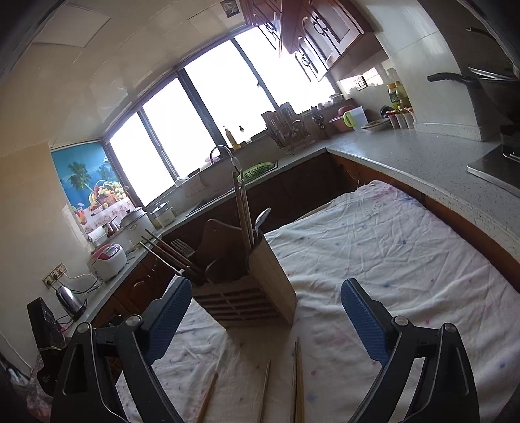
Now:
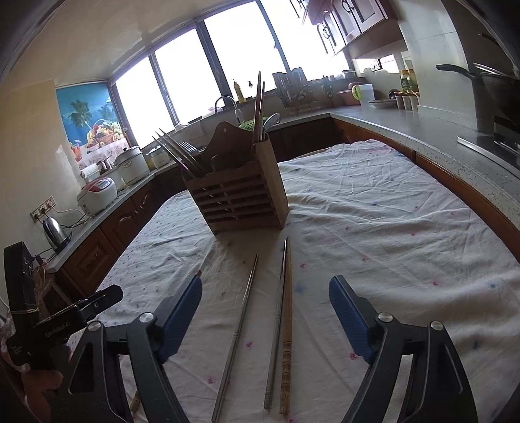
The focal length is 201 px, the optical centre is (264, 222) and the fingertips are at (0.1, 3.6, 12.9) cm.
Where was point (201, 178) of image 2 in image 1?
[200, 287]
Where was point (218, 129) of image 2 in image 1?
[207, 229]
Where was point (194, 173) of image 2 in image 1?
[192, 280]
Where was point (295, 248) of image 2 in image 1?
[306, 352]
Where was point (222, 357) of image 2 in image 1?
out of view
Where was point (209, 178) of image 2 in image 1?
[208, 288]
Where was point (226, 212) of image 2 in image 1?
[232, 314]
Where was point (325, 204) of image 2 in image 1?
[334, 291]
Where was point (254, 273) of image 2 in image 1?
[267, 381]
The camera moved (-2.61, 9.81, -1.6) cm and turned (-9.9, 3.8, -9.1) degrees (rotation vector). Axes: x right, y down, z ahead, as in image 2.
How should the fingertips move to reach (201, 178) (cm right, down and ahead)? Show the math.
Same point in image 1: (200, 287)
Lens distortion: too large to triangulate
Depth by eye ≈ 29.3 cm
Right of the camera ≈ -9.7 cm
Down from the camera ≈ -6.7 cm
From the fingertips = (right, down, depth) − fingertips = (-9.7, -6.7, 29.3) − (0.1, 3.6, 12.9) = (-9.8, -10.3, 16.4) cm
Between the fingers? no
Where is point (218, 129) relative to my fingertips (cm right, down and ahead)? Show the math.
Same point in image 1: (207, 229)
Lens distortion: too large to triangulate
Depth by eye ≈ 30.1 cm
Right of the camera ≈ -7.6 cm
Down from the camera ≈ -15.4 cm
From the fingertips = (right, down, depth) − fingertips = (-7.6, -15.4, 30.1) − (0.1, 3.6, 12.9) = (-7.7, -19.0, 17.2) cm
Between the fingers? no
